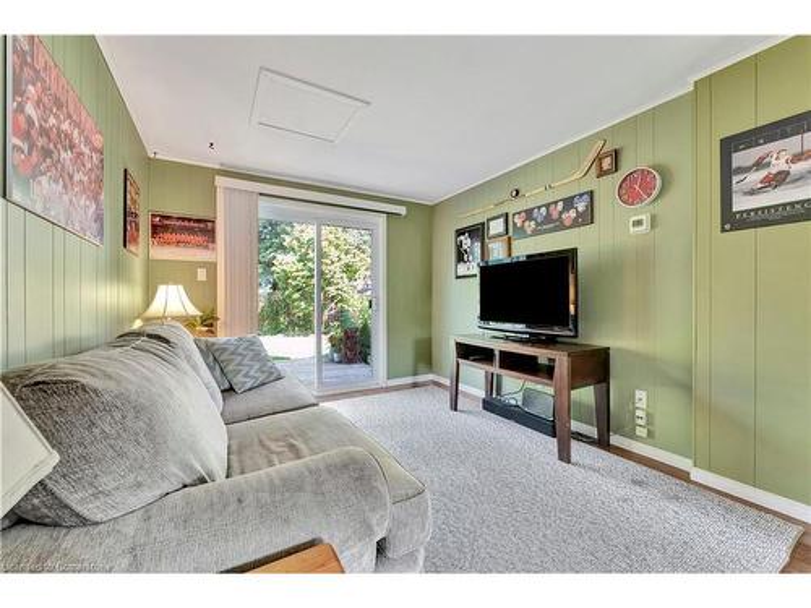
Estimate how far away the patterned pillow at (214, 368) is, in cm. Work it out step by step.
Opposite edges: (199, 337), (225, 391)
Real size ≈ 37.0 cm
Size in the image = √((225 - 199)² + (391 - 337)²) = 60 px
Focal length ≈ 340 px
Depth = focal length × real size / size in the image = 340 × 37.0 / 60 = 209.7 cm
